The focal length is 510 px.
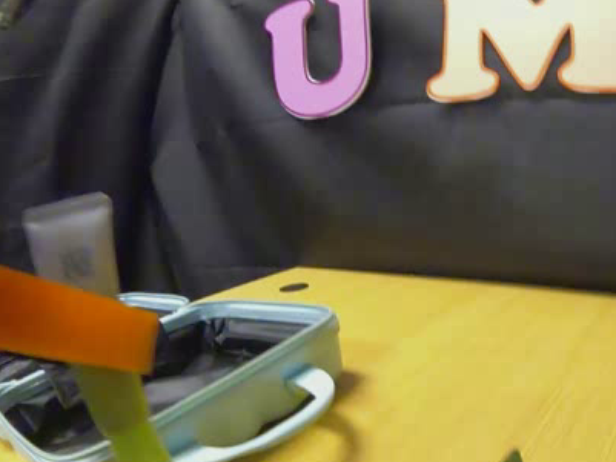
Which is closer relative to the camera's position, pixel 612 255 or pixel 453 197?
pixel 612 255

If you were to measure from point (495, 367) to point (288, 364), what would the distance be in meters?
0.220

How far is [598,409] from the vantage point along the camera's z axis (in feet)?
1.125

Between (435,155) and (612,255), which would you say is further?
(435,155)

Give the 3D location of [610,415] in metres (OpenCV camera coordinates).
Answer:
(0.250, 0.174, 0.328)

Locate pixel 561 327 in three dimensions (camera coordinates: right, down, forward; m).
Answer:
(0.309, 0.131, 0.533)

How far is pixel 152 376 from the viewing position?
0.535 metres

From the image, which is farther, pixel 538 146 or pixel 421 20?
pixel 421 20

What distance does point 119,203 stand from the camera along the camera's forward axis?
117.0 centimetres

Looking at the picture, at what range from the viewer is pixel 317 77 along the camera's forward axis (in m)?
0.908

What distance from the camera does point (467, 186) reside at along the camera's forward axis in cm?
76.9

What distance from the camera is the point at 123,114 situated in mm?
1162

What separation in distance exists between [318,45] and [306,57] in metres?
0.036

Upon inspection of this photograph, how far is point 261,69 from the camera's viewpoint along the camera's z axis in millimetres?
999

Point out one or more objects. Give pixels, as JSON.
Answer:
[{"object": "lime cap", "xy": [79, 280]}]

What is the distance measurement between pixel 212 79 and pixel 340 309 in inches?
27.95

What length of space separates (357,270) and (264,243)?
0.227m

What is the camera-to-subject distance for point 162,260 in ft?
4.046
